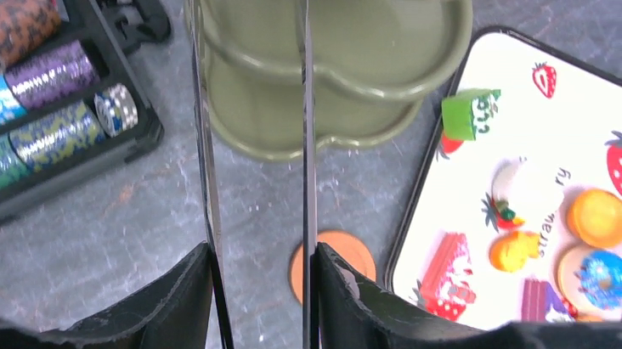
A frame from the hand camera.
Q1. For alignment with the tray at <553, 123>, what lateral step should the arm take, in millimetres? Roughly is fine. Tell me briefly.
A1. 338 millimetres to the right, approximately.

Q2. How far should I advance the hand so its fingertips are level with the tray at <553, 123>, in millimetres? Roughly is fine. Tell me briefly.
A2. 261 millimetres in the pointing direction.

